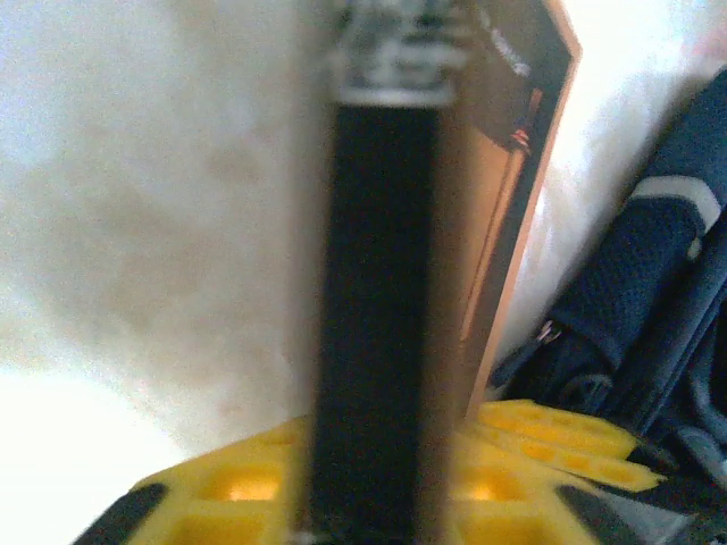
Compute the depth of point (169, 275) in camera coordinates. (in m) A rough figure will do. 0.11 m.
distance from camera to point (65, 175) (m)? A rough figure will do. 0.09 m.
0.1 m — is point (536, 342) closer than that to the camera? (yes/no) No.
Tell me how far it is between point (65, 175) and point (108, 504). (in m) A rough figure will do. 0.09 m.
